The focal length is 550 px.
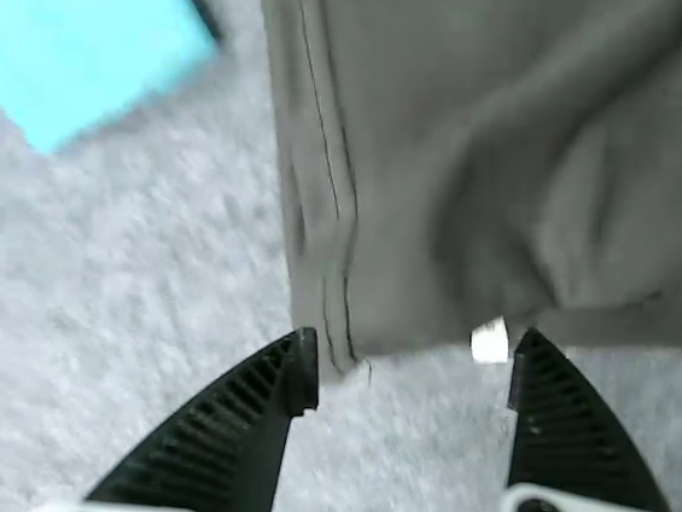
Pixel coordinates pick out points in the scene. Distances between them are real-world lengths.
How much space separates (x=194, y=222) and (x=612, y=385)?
163 mm

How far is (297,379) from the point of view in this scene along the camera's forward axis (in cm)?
11.9

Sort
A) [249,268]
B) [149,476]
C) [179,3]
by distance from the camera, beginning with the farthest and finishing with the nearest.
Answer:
[249,268] > [179,3] > [149,476]

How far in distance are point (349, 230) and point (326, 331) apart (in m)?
0.037

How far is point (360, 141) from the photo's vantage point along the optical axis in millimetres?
180

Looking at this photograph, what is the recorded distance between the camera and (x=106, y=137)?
18.4 centimetres

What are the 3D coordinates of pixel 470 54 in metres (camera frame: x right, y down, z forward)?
(0.040, -0.063, 0.172)

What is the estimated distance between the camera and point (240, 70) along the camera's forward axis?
17.7cm

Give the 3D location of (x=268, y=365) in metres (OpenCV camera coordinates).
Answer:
(-0.015, 0.023, 0.115)

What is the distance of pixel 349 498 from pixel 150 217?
0.434 ft

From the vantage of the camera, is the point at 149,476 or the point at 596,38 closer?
the point at 149,476

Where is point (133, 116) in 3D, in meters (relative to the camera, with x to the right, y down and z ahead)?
(-0.069, -0.046, 0.182)

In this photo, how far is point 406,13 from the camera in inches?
6.72

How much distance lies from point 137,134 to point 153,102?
0.041ft

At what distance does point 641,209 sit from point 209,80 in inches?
5.63

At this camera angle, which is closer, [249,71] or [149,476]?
[149,476]

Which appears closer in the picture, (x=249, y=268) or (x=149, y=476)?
(x=149, y=476)

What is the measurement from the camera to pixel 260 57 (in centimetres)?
17.6

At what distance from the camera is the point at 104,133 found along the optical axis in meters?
0.184

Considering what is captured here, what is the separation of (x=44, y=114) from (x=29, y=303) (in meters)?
0.071

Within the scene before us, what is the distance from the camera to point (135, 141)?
0.605 ft

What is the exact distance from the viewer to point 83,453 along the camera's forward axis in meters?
0.218

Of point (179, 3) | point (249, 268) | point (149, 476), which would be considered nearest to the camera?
point (149, 476)
